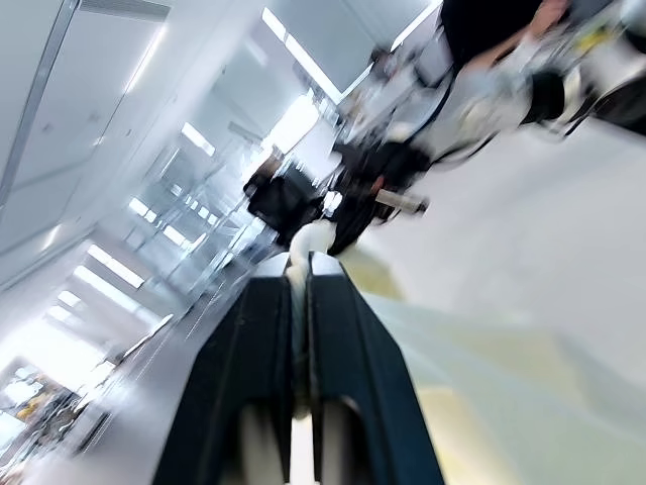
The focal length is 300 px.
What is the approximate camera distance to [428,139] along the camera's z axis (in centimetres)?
38.5

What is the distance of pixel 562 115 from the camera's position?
42.5 centimetres

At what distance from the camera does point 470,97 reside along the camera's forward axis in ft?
1.220

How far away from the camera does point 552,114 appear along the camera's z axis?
41.6 centimetres

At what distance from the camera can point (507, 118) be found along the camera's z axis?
392 millimetres

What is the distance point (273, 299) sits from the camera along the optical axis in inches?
2.66

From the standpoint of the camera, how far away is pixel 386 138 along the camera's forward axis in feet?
1.265
